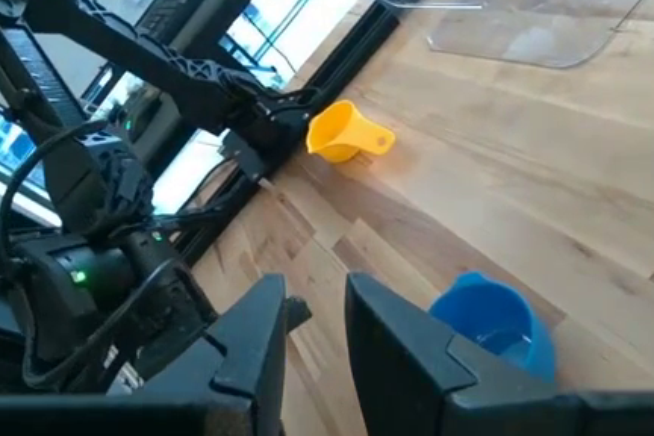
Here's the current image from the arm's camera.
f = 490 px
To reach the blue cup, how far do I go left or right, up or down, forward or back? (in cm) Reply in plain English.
Looks like 13.2 centimetres to the right, 12.3 centimetres down and 18.6 centimetres forward.
